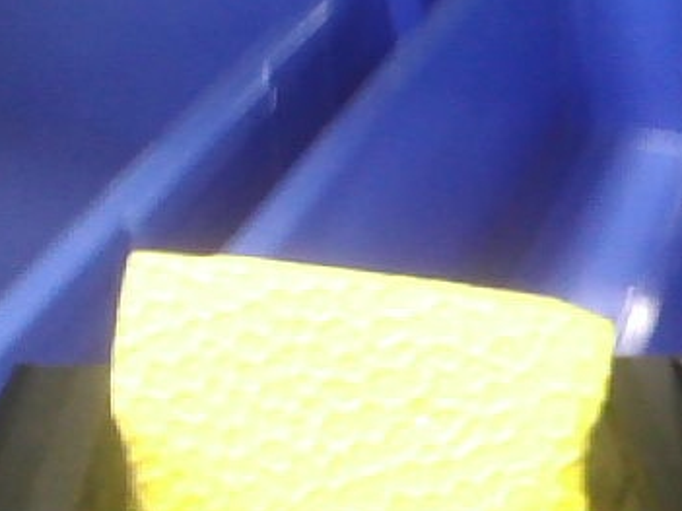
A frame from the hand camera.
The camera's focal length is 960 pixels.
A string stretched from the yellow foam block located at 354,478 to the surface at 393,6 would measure 0.487 metres.
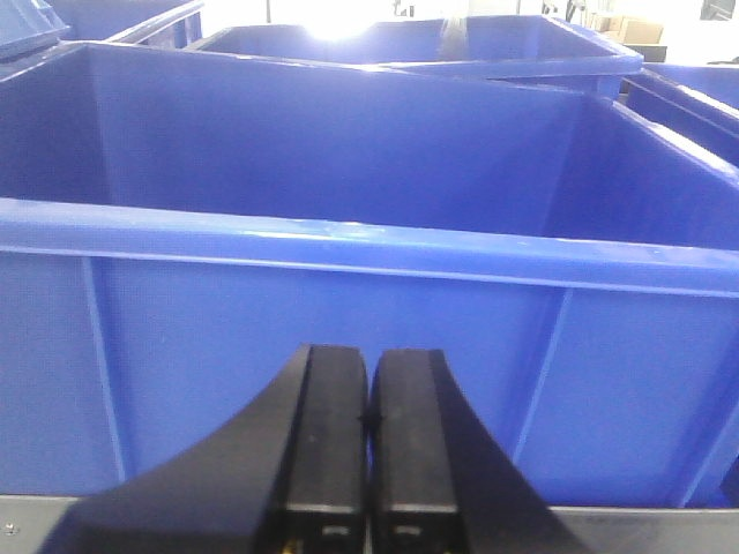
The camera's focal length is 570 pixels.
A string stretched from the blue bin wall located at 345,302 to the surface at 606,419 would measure 0.151 metres.
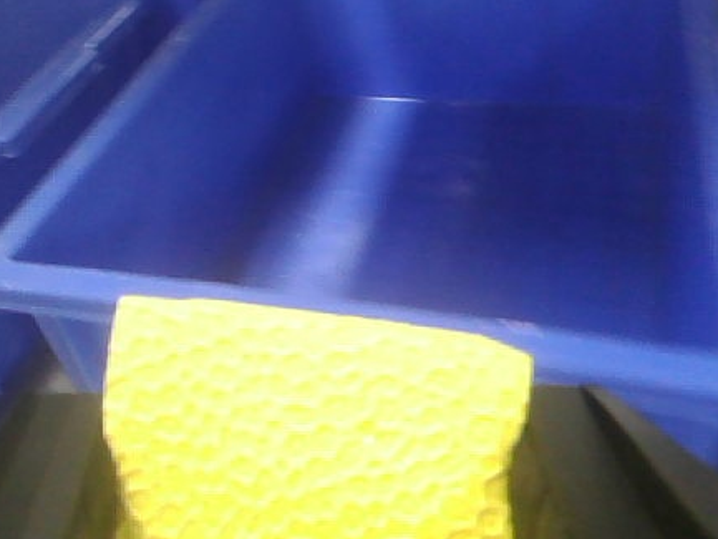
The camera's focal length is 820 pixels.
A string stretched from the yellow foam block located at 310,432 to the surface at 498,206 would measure 0.556 metres.
